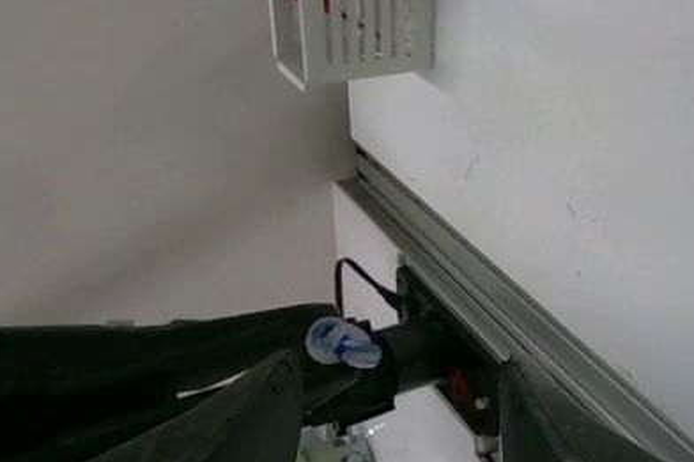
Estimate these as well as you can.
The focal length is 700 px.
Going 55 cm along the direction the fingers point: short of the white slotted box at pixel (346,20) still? no
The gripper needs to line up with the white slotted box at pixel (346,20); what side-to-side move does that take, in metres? left by 0.055 m
